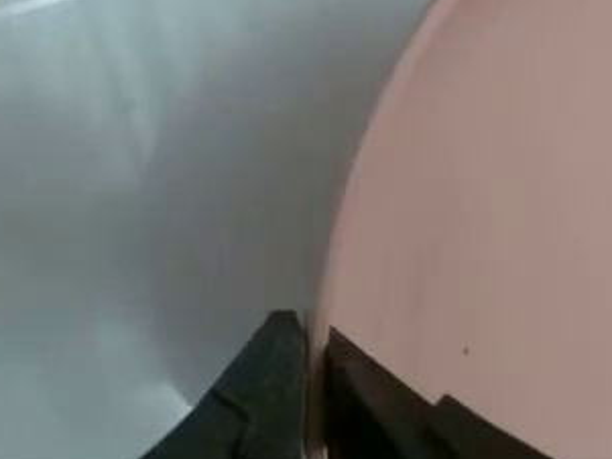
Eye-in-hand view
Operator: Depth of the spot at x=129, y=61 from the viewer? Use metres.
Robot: 0.150
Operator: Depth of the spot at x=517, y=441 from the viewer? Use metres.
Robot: 0.067
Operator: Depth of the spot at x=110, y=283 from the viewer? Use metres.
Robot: 0.155
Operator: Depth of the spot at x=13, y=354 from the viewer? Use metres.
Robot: 0.147
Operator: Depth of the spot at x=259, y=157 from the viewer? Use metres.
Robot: 0.168
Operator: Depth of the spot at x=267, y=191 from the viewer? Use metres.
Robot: 0.170
